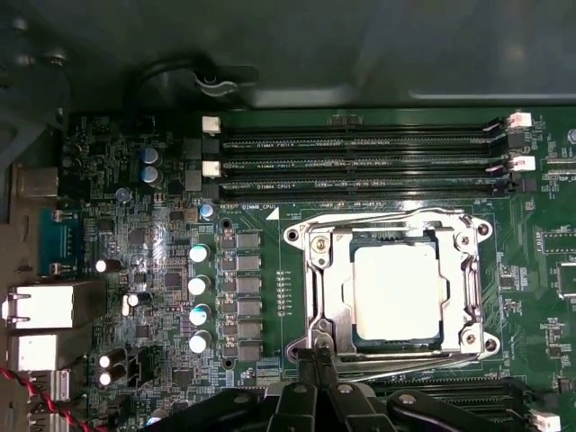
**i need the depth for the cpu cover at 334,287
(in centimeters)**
16.6 centimeters

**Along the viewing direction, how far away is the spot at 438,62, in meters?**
0.143 meters

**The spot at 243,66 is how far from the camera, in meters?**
0.146 meters

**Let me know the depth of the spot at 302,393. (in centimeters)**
10.2 centimeters

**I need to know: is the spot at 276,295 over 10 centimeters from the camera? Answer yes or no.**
Yes

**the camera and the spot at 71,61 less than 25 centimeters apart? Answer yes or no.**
Yes

